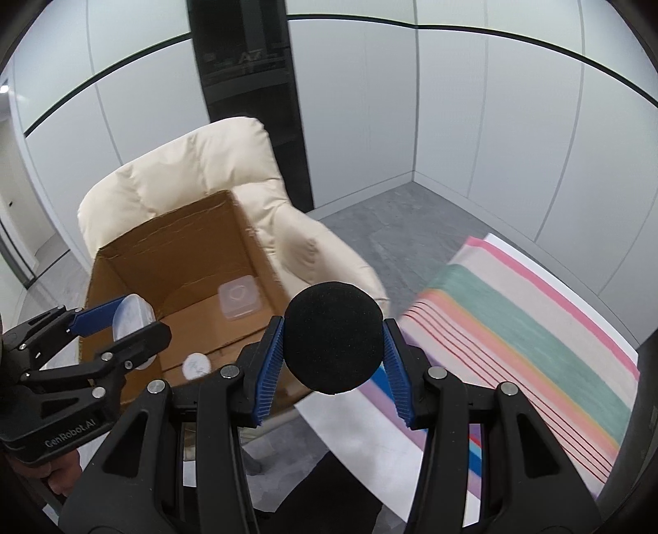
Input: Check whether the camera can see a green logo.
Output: No.
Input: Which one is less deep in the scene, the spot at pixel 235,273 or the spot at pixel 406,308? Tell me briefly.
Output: The spot at pixel 235,273.
